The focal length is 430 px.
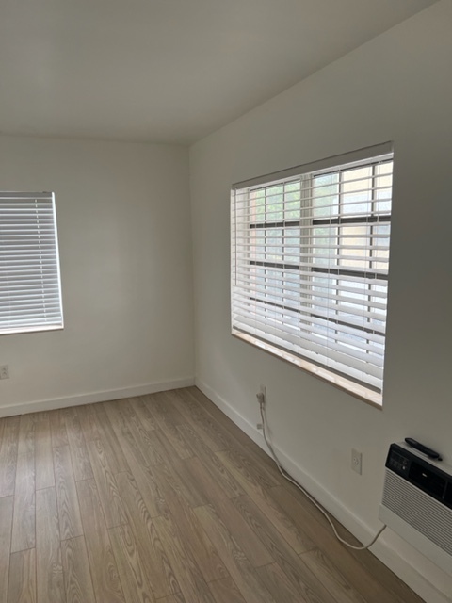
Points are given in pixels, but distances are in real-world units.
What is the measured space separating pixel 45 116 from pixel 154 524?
8.63 feet

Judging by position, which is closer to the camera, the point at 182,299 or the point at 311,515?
the point at 311,515

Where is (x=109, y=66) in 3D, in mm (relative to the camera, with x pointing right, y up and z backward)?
(-558, 1127, -2059)

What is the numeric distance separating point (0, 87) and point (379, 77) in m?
1.95

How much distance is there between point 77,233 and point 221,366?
168cm

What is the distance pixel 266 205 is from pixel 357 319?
1.09 meters

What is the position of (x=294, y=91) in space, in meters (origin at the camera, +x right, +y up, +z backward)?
(0.38, 1.16, -2.38)

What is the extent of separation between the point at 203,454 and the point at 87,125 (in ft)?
8.25

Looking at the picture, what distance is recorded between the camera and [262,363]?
116 inches

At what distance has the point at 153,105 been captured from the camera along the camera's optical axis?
2.70m

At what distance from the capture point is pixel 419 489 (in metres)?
1.66

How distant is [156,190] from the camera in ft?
12.8

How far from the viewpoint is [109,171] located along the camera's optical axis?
3.71m

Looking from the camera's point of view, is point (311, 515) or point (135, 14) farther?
point (311, 515)

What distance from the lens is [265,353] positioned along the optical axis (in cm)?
291

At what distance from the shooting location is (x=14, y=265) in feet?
11.8

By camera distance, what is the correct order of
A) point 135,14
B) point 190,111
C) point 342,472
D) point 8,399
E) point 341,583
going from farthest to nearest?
point 8,399 > point 190,111 > point 342,472 > point 341,583 > point 135,14

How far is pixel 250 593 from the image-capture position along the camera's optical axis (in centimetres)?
184

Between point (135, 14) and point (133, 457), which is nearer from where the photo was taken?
point (135, 14)

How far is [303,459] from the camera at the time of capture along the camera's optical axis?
2.57 metres

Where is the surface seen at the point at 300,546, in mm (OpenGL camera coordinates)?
(365, -1197, -2096)

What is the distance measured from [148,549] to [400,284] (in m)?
1.73

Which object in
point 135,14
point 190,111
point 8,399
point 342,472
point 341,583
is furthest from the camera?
point 8,399
